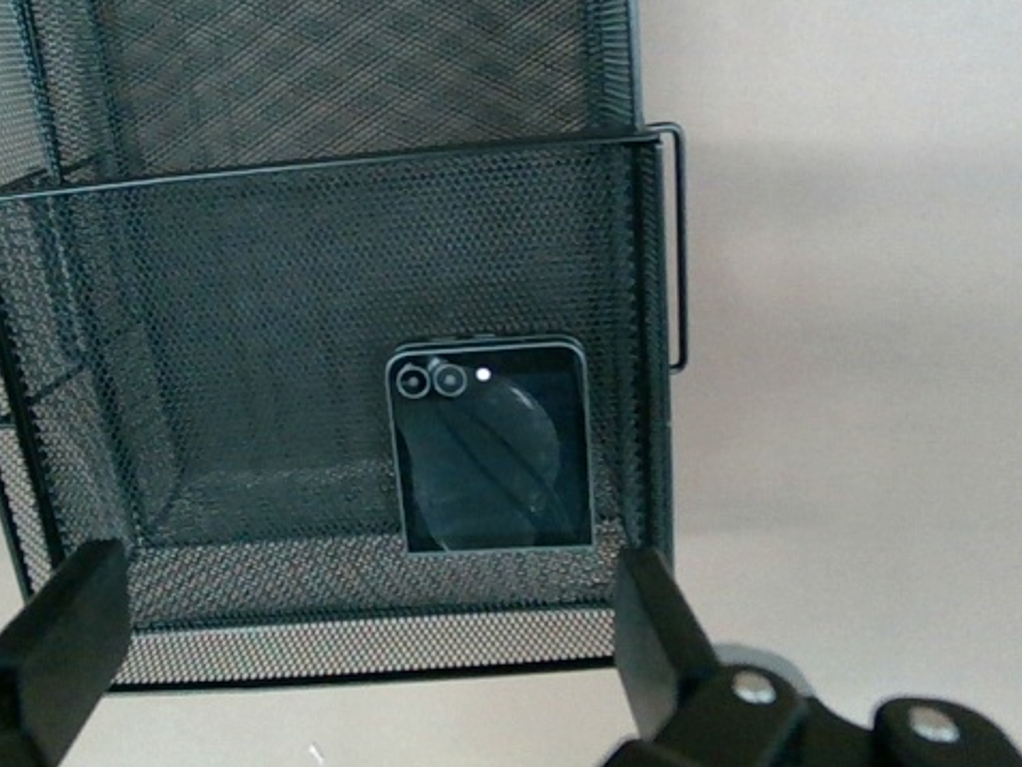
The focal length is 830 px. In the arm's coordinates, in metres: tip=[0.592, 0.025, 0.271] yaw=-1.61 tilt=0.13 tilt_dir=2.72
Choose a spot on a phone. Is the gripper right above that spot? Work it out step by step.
Phone: pixel (487, 410)
Where the gripper would land: (417, 346)
Gap right in the image ~ 0.025 m
Gap up in the image ~ -0.024 m
Image right, in the arm's axes = (cos(yaw), sin(yaw)) = (cos(-1.61), sin(-1.61)) = (-0.039, -0.999)
Image up, in the arm's axes = (-sin(yaw), cos(yaw)) = (0.999, -0.039)
Move = gap right * image right + gap up * image up = 0.025 * (-0.039, -0.999) + (-0.024) * (0.999, -0.039) = (-0.025, -0.024) m
Target = tip + move = (0.592, 0.025) + (-0.025, -0.024) = (0.567, 0.001) m
Length of the move = sqrt((-0.025)**2 + (-0.024)**2) = 0.035 m
Lined up (within 0.02 m)? 0.035 >= 0.02, so no
